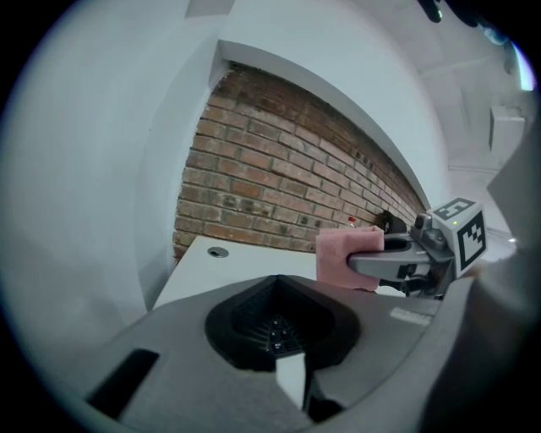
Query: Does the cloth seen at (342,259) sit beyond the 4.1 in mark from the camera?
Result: Yep.
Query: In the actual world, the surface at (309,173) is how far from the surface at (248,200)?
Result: 10.9 in.
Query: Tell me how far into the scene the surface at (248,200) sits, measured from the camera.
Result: 18.3 in.
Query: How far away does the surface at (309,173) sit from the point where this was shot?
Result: 20.2 in.
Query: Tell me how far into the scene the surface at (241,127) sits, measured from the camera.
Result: 15.7 in.
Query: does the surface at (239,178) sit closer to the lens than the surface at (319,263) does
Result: Nope.
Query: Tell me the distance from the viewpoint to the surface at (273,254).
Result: 18.8 in.
